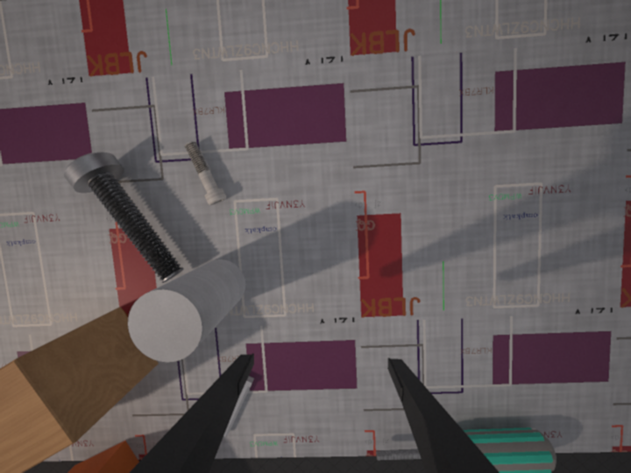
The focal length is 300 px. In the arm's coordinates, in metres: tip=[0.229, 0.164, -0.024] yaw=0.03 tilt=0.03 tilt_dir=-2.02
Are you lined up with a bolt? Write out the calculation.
Bolt: at (205, 174)
Where the gripper would land: (322, 314)
Offset right in the image ≈ -0.077 m
Offset up in the image ≈ 0.094 m
Image right, in the arm's axes = (cos(yaw), sin(yaw)) = (cos(0.03), sin(0.03)) = (1.000, 0.030)
Image up, in the arm's axes = (-sin(yaw), cos(yaw)) = (-0.030, 1.000)
Move = offset right * image right + offset up * image up = -0.077 * (1.000, 0.030) + 0.094 * (-0.030, 1.000) = (-0.080, 0.092) m
New position = tip + move = (0.229, 0.164) + (-0.080, 0.092) = (0.149, 0.256) m
Distance to move = sqrt((-0.080)^2 + 0.092^2) = 0.122 m
Lined up (within 0.02 m)? 0.122 >= 0.02, so no
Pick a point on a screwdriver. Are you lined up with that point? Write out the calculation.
Screwdriver: at (501, 450)
Where the gripper would land: (322, 314)
Offset right in the image ≈ 0.117 m
Offset up in the image ≈ -0.080 m
Image right, in the arm's axes = (cos(yaw), sin(yaw)) = (cos(0.03), sin(0.03)) = (1.000, 0.030)
Image up, in the arm's axes = (-sin(yaw), cos(yaw)) = (-0.030, 1.000)
Move = offset right * image right + offset up * image up = 0.117 * (1.000, 0.030) + (-0.080) * (-0.030, 1.000) = (0.119, -0.076) m
New position = tip + move = (0.229, 0.164) + (0.119, -0.076) = (0.348, 0.088) m
Distance to move = sqrt(0.119^2 + (-0.076)^2) = 0.141 m
Lined up (within 0.02 m)? 0.141 >= 0.02, so no
